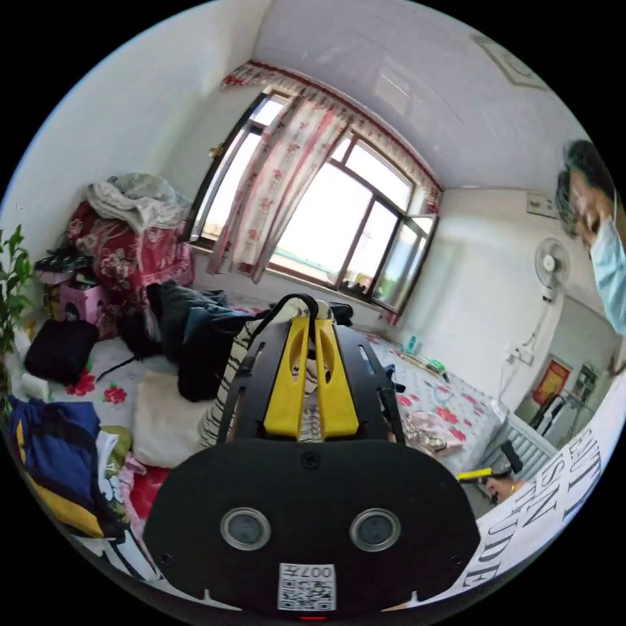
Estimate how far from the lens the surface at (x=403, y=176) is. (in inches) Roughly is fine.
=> 93
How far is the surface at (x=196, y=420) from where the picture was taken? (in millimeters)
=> 486
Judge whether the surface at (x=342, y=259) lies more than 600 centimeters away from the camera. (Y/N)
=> N.
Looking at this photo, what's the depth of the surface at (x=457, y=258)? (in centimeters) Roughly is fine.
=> 217
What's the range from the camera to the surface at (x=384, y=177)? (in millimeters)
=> 2330
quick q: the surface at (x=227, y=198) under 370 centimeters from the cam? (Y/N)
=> Y.
